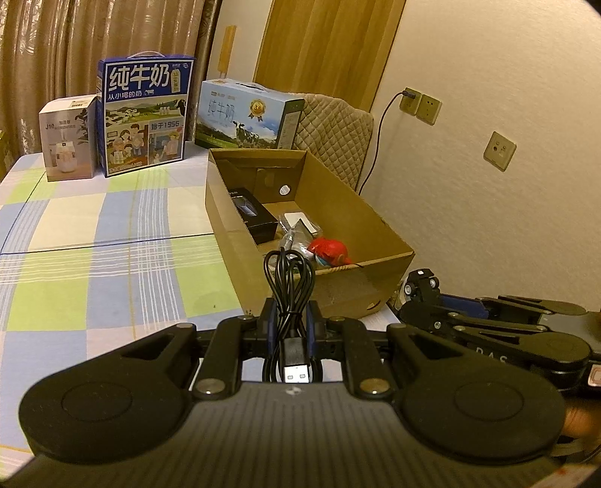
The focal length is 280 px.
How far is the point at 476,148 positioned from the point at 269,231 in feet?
2.17

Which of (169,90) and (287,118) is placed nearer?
(169,90)

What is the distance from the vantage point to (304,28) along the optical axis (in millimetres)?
698

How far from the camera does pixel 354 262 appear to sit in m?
0.48

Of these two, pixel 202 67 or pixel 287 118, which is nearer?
pixel 287 118

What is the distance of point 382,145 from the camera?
100.7 centimetres

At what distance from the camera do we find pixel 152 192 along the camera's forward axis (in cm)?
55.1

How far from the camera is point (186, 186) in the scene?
596 mm

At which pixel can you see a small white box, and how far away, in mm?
(70, 139), 448 mm

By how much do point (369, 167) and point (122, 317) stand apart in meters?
1.01

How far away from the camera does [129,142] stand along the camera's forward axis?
1.786 ft

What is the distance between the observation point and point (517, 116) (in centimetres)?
52.8

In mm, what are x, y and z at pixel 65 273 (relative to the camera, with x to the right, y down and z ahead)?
(-358, 56, 332)

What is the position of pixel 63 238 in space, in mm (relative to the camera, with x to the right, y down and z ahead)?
(-415, 1, 380)

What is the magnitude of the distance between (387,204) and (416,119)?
34.4cm

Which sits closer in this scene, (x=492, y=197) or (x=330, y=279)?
(x=330, y=279)

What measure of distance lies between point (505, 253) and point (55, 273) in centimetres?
103.4

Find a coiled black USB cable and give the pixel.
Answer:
(289,285)

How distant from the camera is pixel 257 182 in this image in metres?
0.57
